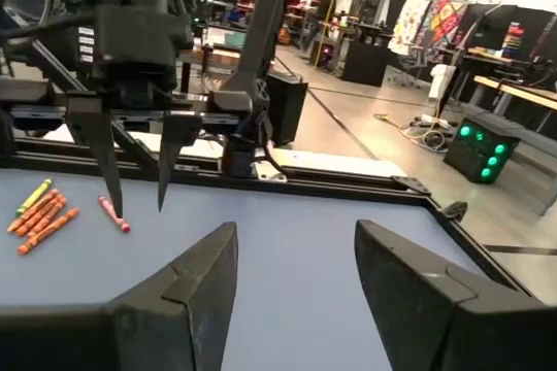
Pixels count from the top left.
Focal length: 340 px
whats the distance to the yellow crayon at column 32, row 199 from the gripper fingers
In metres, please. Digits only.

0.442

Robot, how far forward along the gripper's pointing direction is the orange crayon at column 21, row 221 from your fingertips (metres)? Digits only.

0.257

Sideways distance, fingertips to the orange crayon at column 21, row 221 (metres)? Digits only. Count left as positive.

0.296

